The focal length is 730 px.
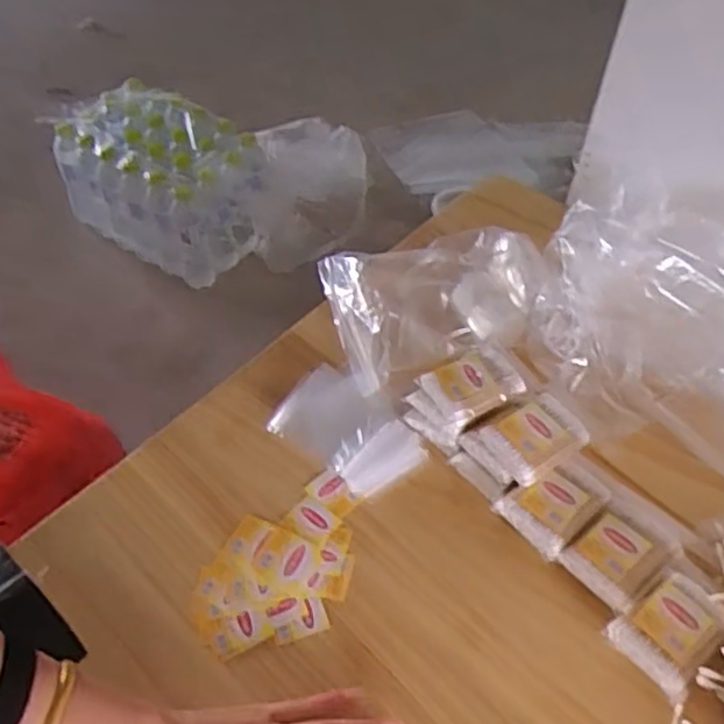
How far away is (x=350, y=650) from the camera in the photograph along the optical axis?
0.545 m

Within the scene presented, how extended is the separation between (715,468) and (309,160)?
3.330ft

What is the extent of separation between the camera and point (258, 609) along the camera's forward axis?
22.08 inches

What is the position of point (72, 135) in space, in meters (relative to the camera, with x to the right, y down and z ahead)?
(-0.551, -0.431, 1.393)

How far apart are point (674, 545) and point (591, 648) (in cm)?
10.2

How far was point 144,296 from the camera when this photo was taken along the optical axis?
1.546m

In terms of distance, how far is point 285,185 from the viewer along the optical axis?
4.886 ft

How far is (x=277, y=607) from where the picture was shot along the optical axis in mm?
563

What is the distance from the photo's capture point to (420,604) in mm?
569

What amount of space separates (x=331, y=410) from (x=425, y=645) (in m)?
0.219

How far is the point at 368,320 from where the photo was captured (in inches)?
27.22

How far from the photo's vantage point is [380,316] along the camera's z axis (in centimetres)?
68.6

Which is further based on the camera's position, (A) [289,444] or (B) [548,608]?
(A) [289,444]

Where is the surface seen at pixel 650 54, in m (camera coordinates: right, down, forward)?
(0.284, -0.303, 0.722)

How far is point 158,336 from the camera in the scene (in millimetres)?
1420

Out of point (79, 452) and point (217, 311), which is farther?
point (217, 311)

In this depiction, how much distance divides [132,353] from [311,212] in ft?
1.578

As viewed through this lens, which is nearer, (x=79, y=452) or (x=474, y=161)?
(x=79, y=452)

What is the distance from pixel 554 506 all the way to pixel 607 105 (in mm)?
436

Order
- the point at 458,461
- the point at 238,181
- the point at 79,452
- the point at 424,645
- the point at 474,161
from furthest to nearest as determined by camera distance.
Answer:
the point at 474,161
the point at 238,181
the point at 79,452
the point at 458,461
the point at 424,645

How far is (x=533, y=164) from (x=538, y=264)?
101.4 cm

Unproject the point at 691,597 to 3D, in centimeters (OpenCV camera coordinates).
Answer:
(23.9, 17.0, 52.9)

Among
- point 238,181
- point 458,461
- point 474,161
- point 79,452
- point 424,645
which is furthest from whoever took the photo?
point 474,161
